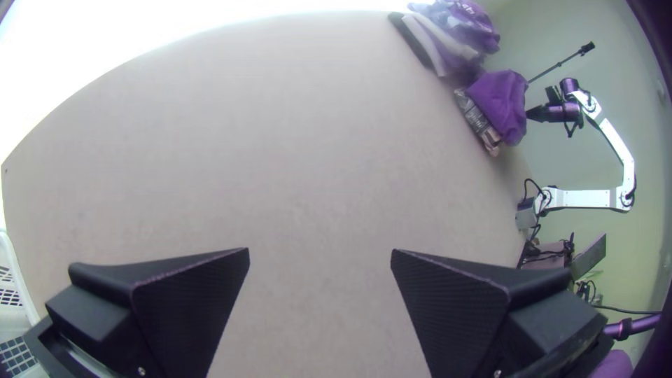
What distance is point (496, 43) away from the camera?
41.5cm

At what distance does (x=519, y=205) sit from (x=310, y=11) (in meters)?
0.709

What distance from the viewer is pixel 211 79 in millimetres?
277

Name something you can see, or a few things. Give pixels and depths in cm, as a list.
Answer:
- t-shirt [500, 101]: 40.5 cm

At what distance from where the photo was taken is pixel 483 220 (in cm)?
41.7

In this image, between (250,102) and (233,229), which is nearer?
(233,229)

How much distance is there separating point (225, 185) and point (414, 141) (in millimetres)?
308

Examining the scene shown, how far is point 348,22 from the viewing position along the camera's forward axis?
0.414 metres

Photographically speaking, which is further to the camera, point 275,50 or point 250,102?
point 275,50

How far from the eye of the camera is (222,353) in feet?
0.675

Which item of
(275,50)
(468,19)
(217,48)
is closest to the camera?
(217,48)

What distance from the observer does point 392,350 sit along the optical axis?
27.7 centimetres

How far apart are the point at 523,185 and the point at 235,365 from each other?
0.841 meters

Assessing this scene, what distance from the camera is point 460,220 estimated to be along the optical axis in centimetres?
38.4

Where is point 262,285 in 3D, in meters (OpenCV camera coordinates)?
(-0.061, 0.099, 0.243)

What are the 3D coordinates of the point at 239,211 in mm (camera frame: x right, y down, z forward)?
(-87, 19, 254)

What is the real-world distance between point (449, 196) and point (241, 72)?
0.393 metres

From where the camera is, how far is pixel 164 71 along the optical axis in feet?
0.833
